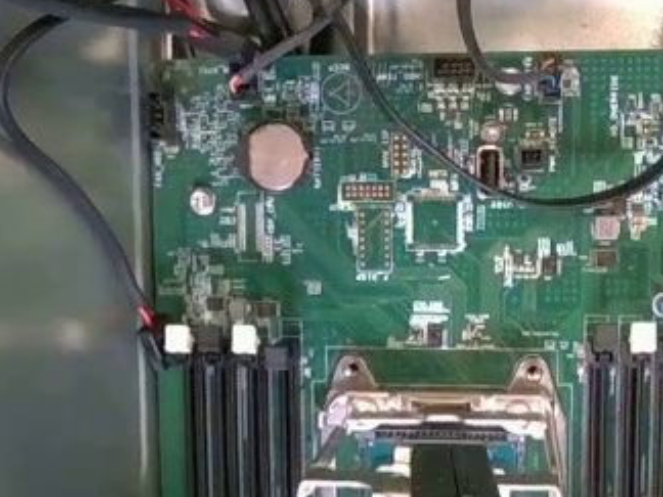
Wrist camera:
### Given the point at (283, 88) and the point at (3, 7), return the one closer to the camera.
The point at (3, 7)

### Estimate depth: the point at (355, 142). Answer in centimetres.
Approximately 25.0cm

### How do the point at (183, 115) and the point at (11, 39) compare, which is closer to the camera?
The point at (11, 39)

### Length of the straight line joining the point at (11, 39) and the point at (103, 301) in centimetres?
Approximately 8.5cm

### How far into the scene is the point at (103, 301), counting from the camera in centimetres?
Approximately 23.4cm

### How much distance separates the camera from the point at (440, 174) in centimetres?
Approximately 24.6cm

